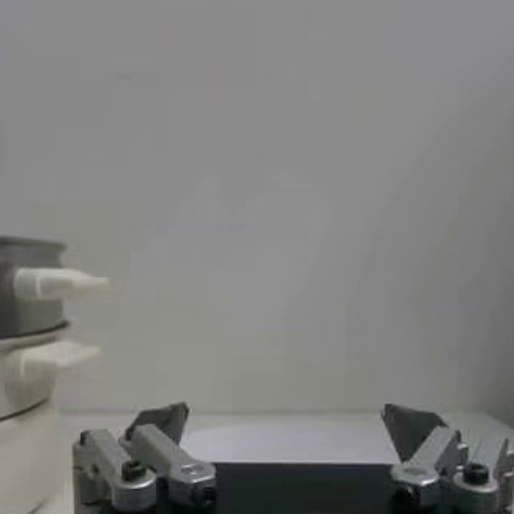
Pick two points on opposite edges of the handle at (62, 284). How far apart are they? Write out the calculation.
True size ≈ 7.6 cm
Opposite edges: (13, 284), (108, 284)
Apparent size = 108 - 13 = 95 px
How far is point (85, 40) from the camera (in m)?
0.70
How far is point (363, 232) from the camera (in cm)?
72.0
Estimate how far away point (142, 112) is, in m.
0.71
